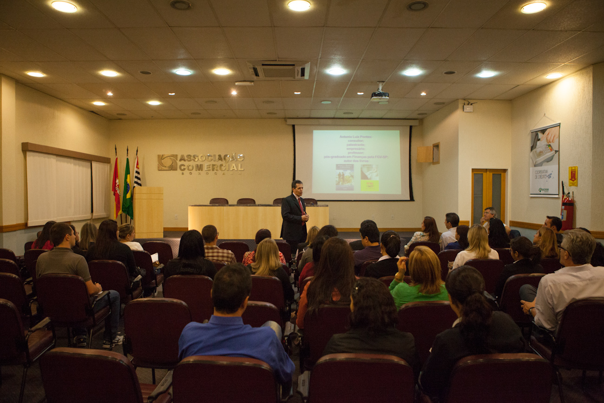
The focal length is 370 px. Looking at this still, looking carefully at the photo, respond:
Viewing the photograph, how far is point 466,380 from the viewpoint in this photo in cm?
140

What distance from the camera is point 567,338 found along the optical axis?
2.26 metres

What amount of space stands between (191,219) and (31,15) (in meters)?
5.37

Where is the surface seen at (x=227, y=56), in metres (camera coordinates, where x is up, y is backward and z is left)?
(2.44, -6.20, 1.26)

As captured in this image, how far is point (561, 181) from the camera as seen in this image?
7258 mm

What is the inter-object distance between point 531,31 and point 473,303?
17.3ft

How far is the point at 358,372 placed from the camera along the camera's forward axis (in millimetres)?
1350

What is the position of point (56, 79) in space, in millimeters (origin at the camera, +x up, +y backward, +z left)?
(2484, -7512, 5002)

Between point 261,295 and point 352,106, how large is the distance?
7895mm

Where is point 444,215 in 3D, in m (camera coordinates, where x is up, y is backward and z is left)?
(-0.39, -9.96, -3.85)

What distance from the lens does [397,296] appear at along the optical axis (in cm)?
242

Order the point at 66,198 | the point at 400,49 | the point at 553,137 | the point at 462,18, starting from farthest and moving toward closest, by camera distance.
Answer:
the point at 66,198 > the point at 553,137 > the point at 400,49 > the point at 462,18

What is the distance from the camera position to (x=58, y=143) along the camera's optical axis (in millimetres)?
9078

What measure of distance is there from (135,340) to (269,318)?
832 mm

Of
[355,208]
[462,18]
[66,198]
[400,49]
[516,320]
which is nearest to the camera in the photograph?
[516,320]

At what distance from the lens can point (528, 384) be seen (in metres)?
1.39

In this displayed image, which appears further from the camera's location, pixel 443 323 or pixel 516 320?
pixel 516 320

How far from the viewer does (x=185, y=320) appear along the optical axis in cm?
215

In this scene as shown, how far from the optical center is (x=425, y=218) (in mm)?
5207

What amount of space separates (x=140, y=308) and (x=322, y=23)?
4287 millimetres

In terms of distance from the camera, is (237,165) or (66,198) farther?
(237,165)

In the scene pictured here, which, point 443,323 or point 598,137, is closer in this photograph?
point 443,323

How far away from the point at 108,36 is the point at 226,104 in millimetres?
4365
